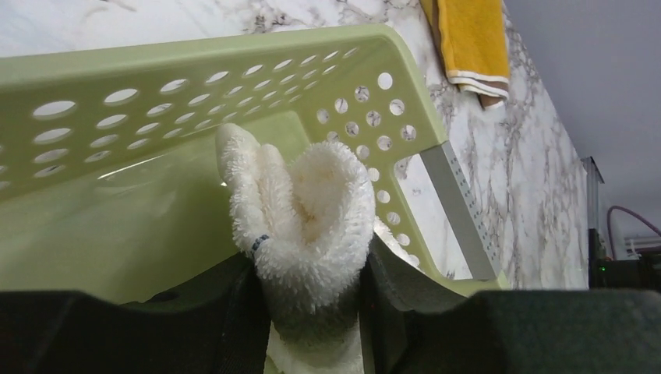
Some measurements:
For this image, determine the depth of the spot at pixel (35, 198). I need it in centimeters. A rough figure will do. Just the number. 12
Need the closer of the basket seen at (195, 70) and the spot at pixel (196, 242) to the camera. basket seen at (195, 70)
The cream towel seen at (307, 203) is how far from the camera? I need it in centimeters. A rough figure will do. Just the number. 11
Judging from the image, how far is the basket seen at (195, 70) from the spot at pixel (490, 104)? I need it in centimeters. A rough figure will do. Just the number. 40
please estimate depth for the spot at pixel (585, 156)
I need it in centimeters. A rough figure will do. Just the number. 79
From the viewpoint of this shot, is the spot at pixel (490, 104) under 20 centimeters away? no
